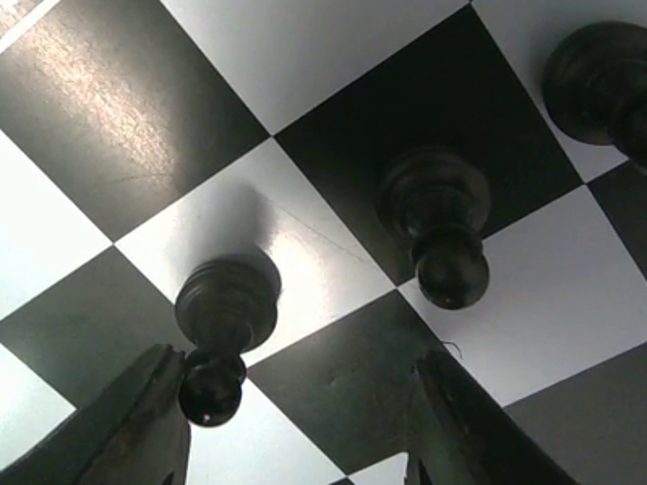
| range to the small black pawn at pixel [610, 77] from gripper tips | 60 millimeters. |
